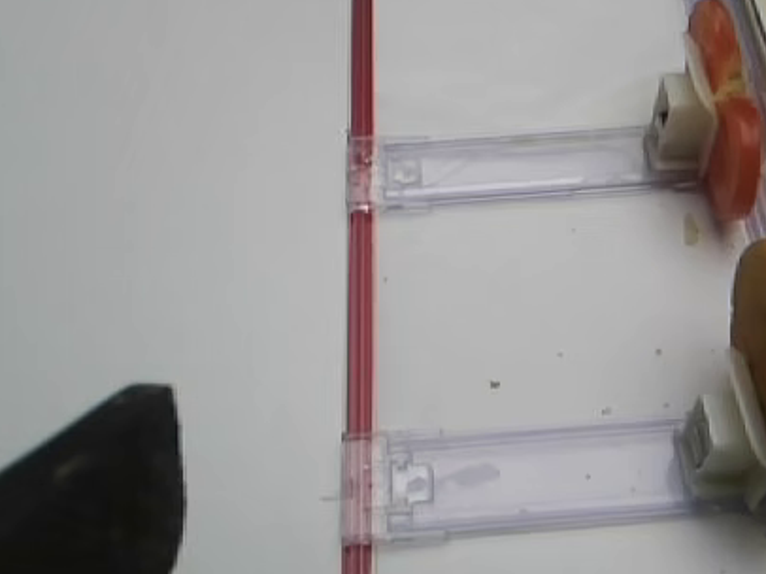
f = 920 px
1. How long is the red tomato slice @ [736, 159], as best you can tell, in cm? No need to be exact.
Best guess, 5 cm.
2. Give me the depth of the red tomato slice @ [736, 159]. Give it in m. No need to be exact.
About 0.34 m from the camera.
